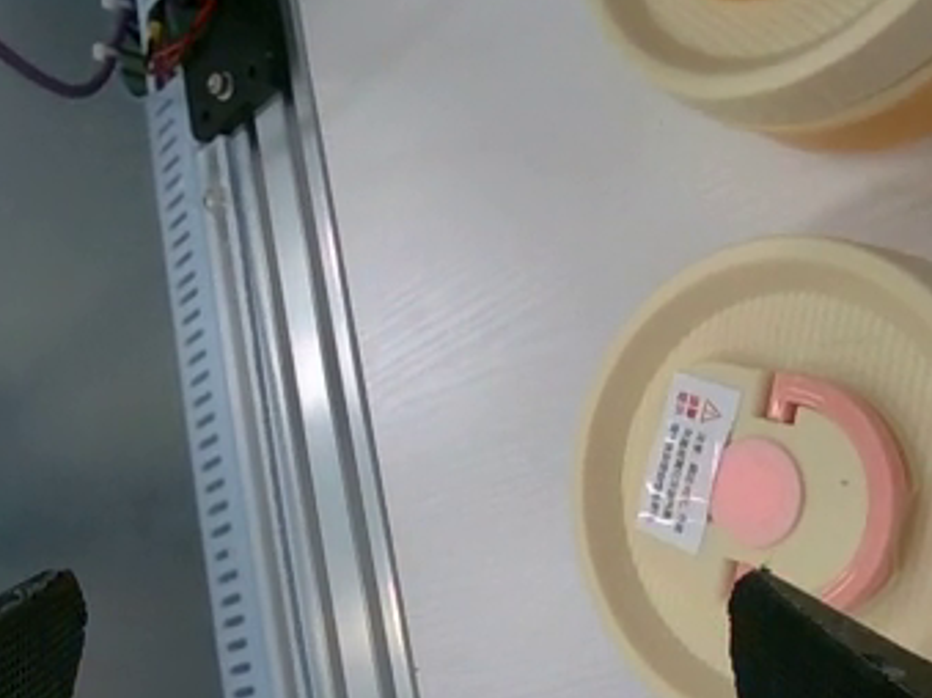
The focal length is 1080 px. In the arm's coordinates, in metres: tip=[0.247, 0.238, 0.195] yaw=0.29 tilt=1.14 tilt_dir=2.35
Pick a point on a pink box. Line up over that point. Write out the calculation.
Pink box: pixel (839, 496)
Where the gripper would land: (792, 567)
Offset right in the picture ≈ 0.011 m
Offset up in the picture ≈ 0.016 m
Picture right, in the arm's axes = (cos(yaw), sin(yaw)) = (cos(0.29), sin(0.29)) = (0.958, 0.286)
Picture up, in the arm's axes = (-sin(yaw), cos(yaw)) = (-0.286, 0.958)
Move = offset right × picture right + offset up × picture up = 0.011 × (0.958, 0.286) + 0.016 × (-0.286, 0.958) = (0.006, 0.018) m
Target = tip + move = (0.247, 0.238) + (0.006, 0.018) = (0.253, 0.256) m
Distance to move = √(0.006² + 0.018²) = 0.019 m
Lined up before the move (within 0.02 m)? 0.019 < 0.02, so yes
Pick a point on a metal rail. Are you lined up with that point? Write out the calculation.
Metal rail: pixel (292, 471)
Where the gripper would land: (792, 567)
Offset right in the picture ≈ -0.271 m
Offset up in the picture ≈ 0.028 m
Picture right, in the arm's axes = (cos(yaw), sin(yaw)) = (cos(0.29), sin(0.29)) = (0.958, 0.286)
Picture up, in the arm's axes = (-sin(yaw), cos(yaw)) = (-0.286, 0.958)
Move = offset right × picture right + offset up × picture up = -0.271 × (0.958, 0.286) + 0.028 × (-0.286, 0.958) = (-0.268, -0.051) m
Target = tip + move = (0.247, 0.238) + (-0.268, -0.051) = (-0.021, 0.187) m
Distance to move = √((-0.268)² + (-0.051)²) = 0.273 m
Lined up (within 0.02 m)? 0.273 ≥ 0.02, so no
